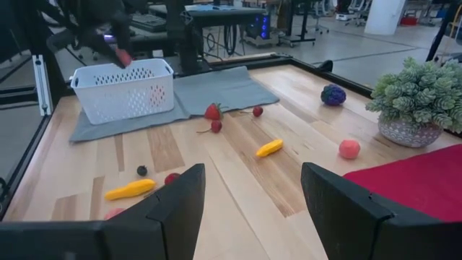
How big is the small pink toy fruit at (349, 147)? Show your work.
True span ≈ 3.1 cm
Endpoints: (349, 139), (349, 158)
Span in the image = 158 - 139 = 19 px
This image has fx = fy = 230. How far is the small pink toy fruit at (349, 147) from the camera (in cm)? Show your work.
Depth = focal length * true span / span in the image = 230 * 3.1 / 19 = 37.5 cm
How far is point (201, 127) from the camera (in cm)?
46.8
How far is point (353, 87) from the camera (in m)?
0.636
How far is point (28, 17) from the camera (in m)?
0.499
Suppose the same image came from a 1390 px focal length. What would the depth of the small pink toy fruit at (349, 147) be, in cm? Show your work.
Depth = focal length * true span / span in the image = 1390 * 3.1 / 19 = 226.8 cm
